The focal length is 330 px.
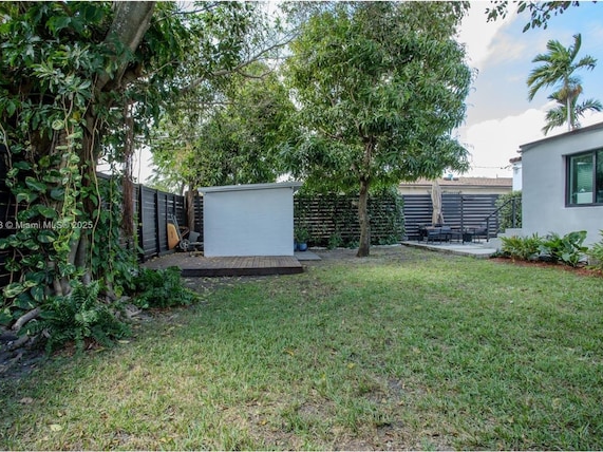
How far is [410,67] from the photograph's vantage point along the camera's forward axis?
7.99 m

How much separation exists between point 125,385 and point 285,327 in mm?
1587

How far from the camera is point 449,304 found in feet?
14.4

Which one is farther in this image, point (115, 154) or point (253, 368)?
point (115, 154)

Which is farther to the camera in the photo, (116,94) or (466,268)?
(466,268)

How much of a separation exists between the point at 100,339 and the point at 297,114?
23.3ft

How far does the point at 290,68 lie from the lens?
8.95 m

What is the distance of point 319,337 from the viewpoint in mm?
3188

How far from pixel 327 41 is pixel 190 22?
3.73m

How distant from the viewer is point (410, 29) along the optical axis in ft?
26.3

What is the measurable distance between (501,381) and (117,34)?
15.2ft

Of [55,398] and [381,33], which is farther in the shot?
[381,33]

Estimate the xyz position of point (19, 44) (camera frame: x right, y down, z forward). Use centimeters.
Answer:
(-256, -164, 296)

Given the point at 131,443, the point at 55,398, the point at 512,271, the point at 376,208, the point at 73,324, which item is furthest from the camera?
the point at 376,208

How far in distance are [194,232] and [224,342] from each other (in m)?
9.27

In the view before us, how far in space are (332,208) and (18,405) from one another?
1093 centimetres

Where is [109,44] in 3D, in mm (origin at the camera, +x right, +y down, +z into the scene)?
(-1973, -1856, 3371)

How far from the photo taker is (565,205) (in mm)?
8043

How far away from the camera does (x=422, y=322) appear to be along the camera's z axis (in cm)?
363

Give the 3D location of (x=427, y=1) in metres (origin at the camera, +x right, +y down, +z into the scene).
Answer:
(2.82, -5.06, 7.63)

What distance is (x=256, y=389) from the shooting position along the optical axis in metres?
2.21

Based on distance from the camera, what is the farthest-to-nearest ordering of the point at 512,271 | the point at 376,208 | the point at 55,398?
the point at 376,208, the point at 512,271, the point at 55,398

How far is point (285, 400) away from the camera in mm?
2085
